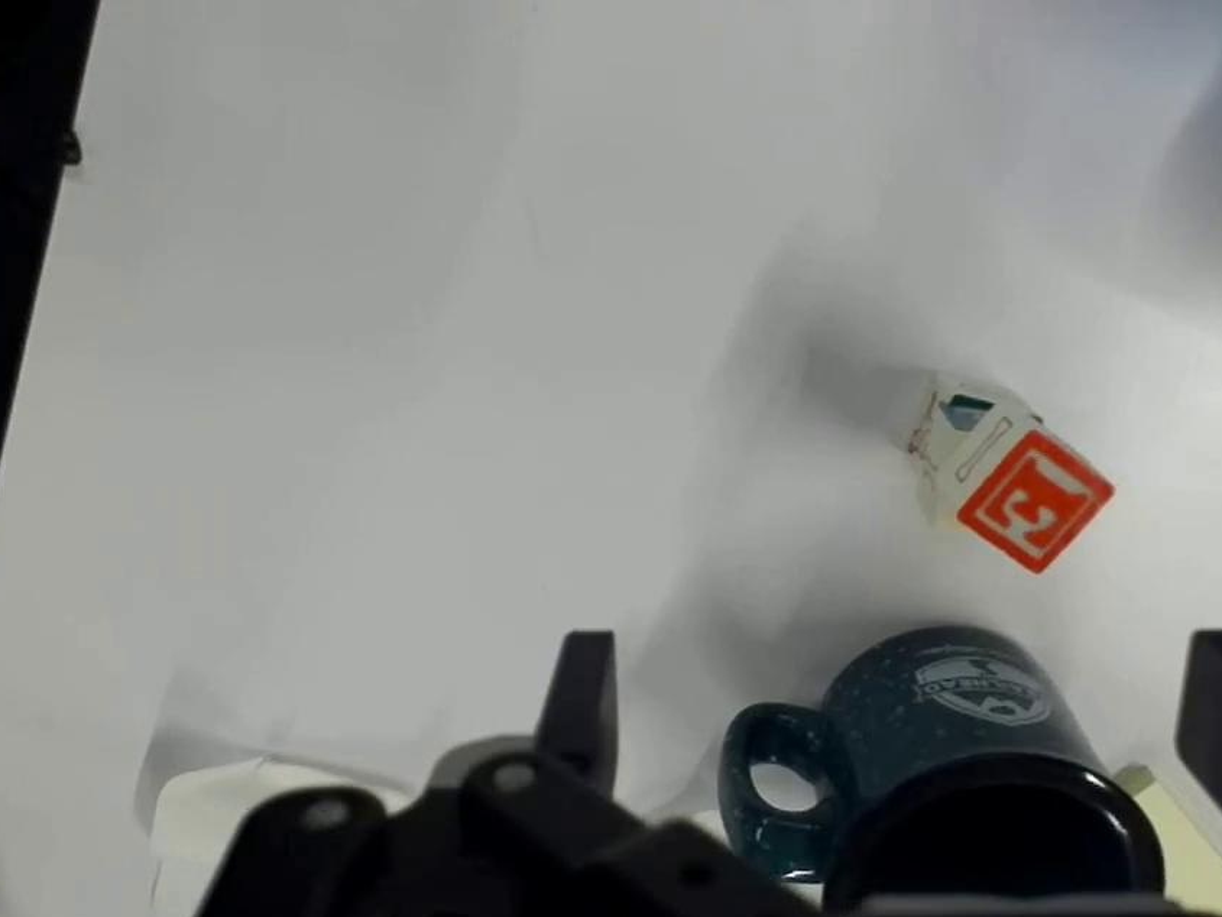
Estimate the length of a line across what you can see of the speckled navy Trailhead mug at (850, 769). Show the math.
Actual size ~ 11.5 cm
Opposite edges: (719, 777), (1093, 755)
Size in pixels = sqrt((1093 - 719)**2 + (777 - 755)**2) = 375 px
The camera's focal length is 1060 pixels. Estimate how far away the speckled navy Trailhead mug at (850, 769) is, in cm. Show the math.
Distance = focal length * actual size / size in pixels = 1060 * 11.5 / 375 = 32.5 cm
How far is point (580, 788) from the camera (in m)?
0.115
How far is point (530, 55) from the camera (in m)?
0.314
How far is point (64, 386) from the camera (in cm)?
35.4
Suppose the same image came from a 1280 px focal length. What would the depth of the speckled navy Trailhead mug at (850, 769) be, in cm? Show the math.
Distance = focal length * actual size / size in pixels = 1280 * 11.5 / 375 = 39.3 cm
